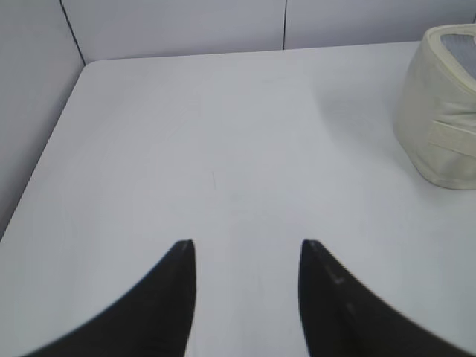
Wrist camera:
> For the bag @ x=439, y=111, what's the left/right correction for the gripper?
Right: 21.1cm.
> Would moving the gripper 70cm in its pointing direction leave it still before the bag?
Nope.
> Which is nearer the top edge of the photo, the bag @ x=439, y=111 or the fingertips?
The bag @ x=439, y=111.
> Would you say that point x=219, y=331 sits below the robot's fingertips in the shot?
Yep.
